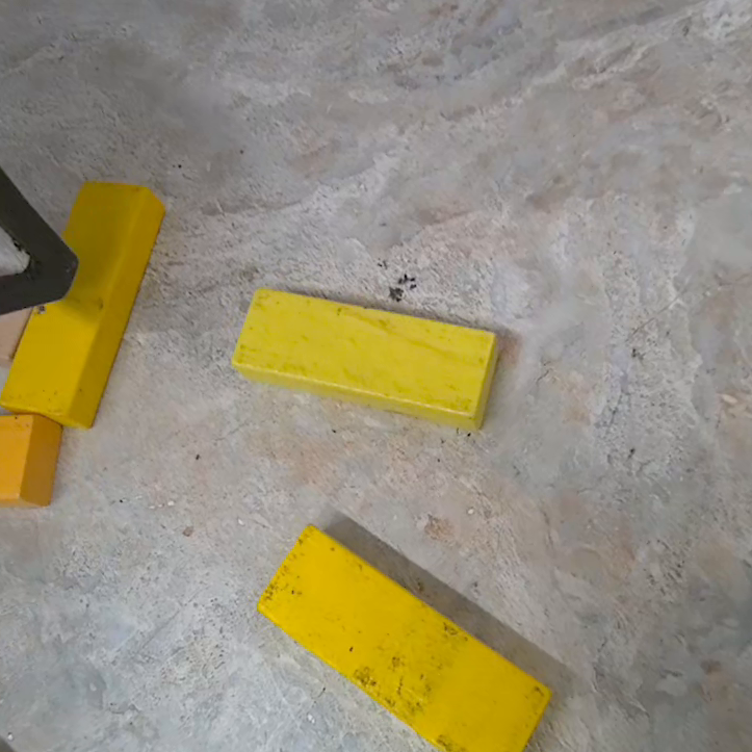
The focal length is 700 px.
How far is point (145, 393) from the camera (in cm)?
26.8
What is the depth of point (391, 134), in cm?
28.7
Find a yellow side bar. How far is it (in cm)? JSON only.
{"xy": [62, 365], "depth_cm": 26.3}
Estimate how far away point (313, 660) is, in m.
0.23
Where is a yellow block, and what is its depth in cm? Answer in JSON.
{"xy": [430, 673], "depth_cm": 20.9}
